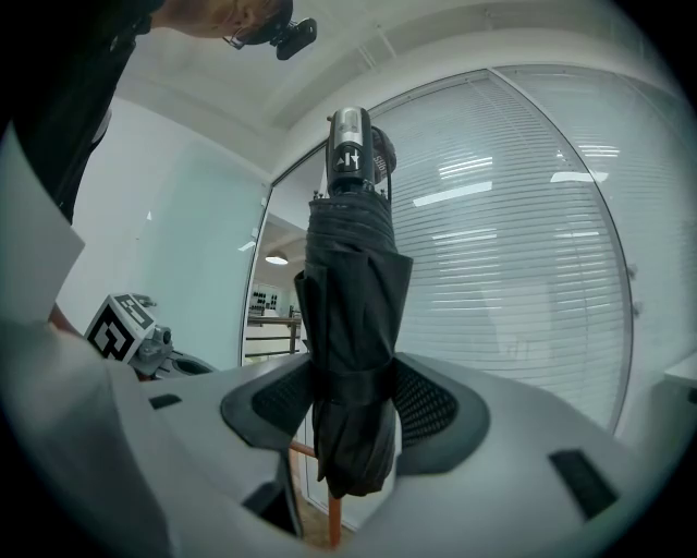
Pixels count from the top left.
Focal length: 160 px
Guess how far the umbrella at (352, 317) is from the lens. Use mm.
Depth: 80 mm.

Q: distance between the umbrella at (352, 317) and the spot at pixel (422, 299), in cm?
~39.6 cm

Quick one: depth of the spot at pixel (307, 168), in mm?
1298 mm, roughly.

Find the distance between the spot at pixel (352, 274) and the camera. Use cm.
The spot at pixel (352, 274) sits about 7.9 cm away.

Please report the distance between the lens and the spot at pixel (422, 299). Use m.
That's 0.425 m.

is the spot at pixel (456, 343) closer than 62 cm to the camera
Yep.

